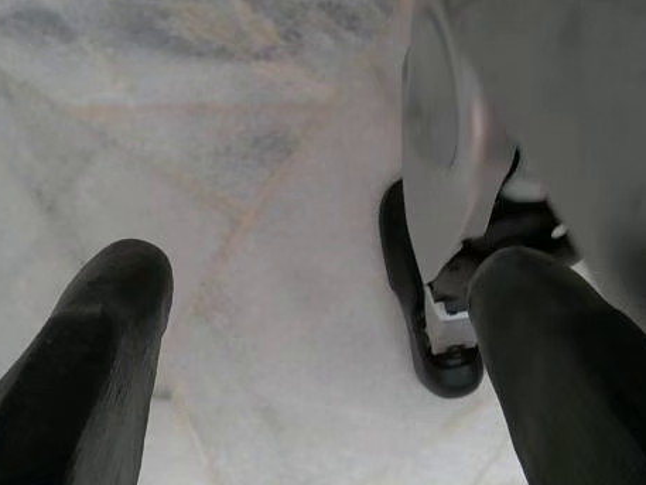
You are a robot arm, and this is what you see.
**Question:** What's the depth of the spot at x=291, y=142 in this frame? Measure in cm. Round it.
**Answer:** 54 centimeters

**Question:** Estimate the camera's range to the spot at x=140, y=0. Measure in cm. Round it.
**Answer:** 54 centimeters

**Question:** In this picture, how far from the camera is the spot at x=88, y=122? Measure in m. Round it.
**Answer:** 0.54 meters

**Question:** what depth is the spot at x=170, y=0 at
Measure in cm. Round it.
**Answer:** 54 centimeters

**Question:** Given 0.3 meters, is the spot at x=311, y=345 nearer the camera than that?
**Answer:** no

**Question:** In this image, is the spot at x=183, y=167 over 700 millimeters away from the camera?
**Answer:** no

